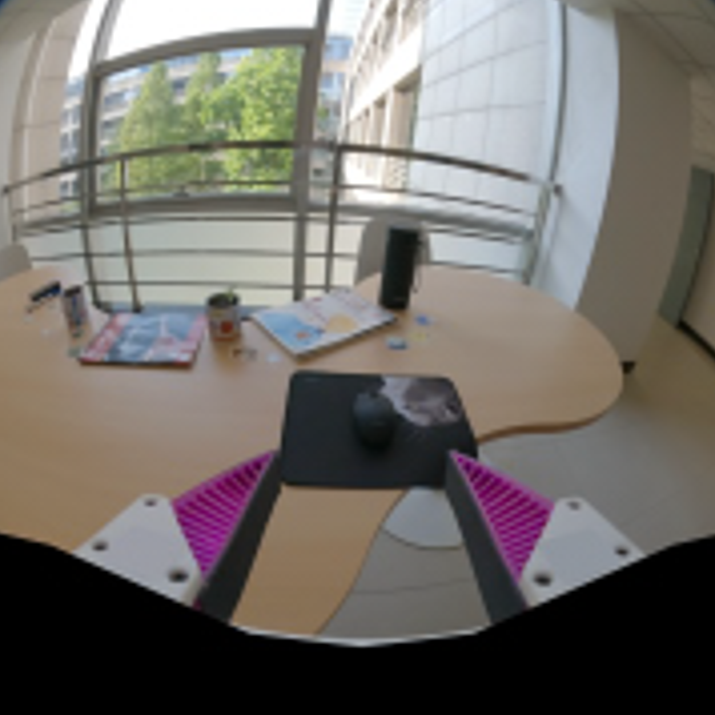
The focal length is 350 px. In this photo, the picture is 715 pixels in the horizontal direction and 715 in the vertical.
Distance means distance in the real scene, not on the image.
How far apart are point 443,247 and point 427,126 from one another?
1231mm

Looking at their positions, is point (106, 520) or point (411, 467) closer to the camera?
point (106, 520)

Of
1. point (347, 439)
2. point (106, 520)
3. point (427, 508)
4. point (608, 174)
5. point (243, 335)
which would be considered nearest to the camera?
point (106, 520)

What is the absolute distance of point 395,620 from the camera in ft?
2.787

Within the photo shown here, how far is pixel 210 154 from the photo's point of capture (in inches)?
63.68

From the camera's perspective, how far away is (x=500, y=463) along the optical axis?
1.433 metres

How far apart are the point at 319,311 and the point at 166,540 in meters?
0.760

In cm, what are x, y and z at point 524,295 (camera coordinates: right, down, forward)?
(56.7, -20.3, 108.8)

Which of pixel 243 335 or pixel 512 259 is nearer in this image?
pixel 243 335

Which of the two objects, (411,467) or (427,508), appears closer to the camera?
(411,467)

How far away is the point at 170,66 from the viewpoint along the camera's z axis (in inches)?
50.15

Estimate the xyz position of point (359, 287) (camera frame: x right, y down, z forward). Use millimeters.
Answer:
(6, -200, 989)

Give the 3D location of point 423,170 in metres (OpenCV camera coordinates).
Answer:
(0.392, -1.095, 1.842)

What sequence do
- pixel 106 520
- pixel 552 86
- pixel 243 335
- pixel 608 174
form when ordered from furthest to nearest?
pixel 552 86 > pixel 608 174 > pixel 243 335 > pixel 106 520

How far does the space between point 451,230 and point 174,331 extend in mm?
1851

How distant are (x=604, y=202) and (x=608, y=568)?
204.0 cm

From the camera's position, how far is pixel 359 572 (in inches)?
13.55

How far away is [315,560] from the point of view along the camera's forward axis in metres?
0.352

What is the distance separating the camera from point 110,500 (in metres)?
0.351

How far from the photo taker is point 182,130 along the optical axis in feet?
4.990

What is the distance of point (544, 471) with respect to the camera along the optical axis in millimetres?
1385

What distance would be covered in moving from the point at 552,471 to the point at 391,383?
1.226 m

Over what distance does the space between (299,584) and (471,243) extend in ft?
7.308
